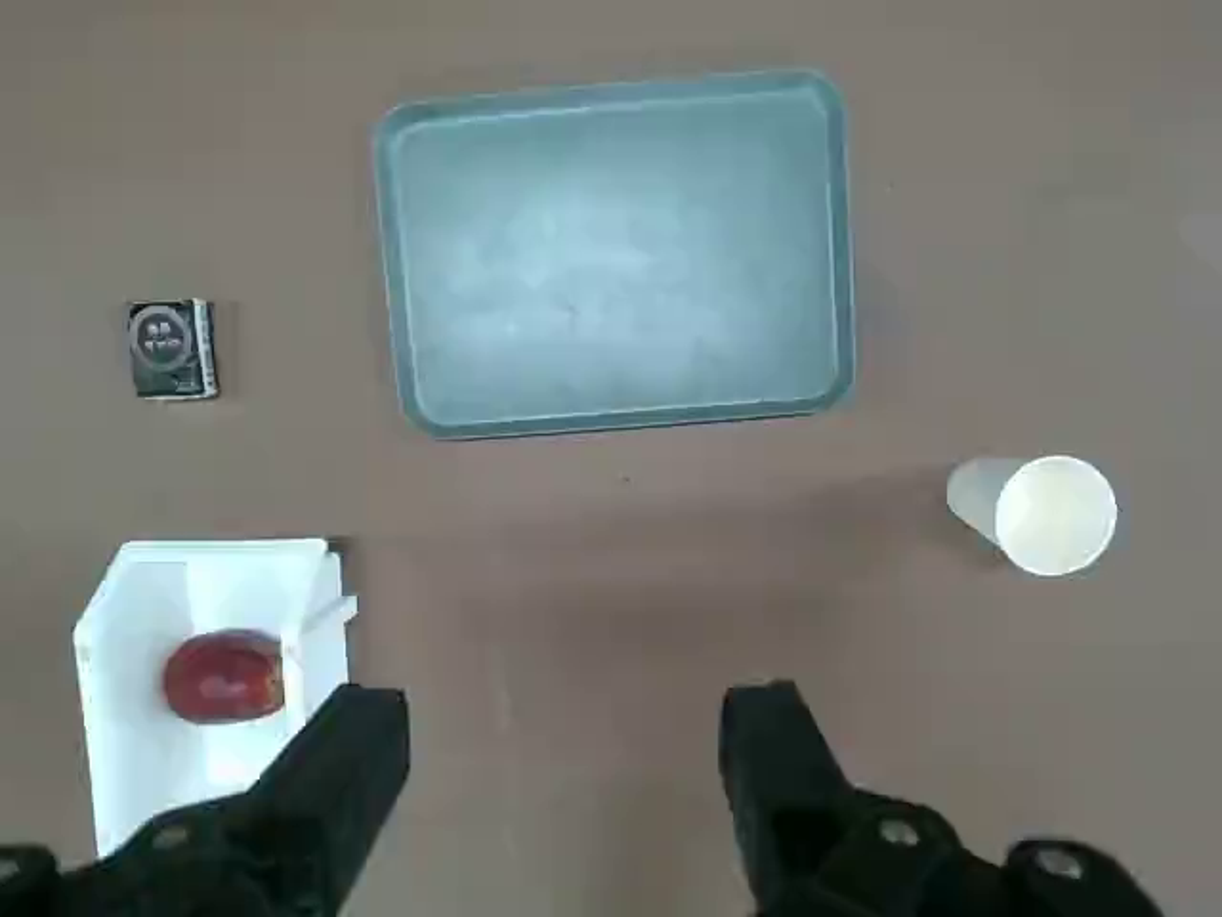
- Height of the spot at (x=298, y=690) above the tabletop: 108 mm
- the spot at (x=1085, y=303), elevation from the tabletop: 0 mm
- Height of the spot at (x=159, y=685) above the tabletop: 43 mm
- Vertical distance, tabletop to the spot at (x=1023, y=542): 101 mm
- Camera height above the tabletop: 576 mm
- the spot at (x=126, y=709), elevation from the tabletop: 80 mm
